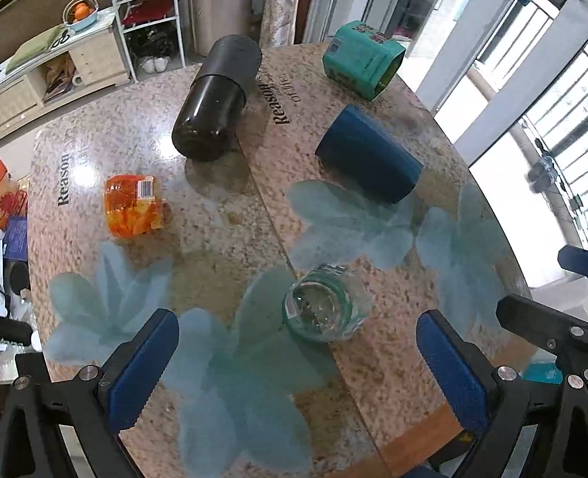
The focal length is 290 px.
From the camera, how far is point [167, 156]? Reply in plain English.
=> Close to 32.2 cm.
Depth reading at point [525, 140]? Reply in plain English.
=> 152.2 cm from the camera.
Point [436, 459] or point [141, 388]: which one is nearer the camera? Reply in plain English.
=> Point [141, 388] sits closer.
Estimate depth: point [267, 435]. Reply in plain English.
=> 23.6 cm.
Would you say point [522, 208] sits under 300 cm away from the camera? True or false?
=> True.
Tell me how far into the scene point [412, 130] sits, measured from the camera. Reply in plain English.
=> Depth: 39.4 cm.
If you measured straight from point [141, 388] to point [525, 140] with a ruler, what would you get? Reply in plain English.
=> The distance is about 243.1 cm.
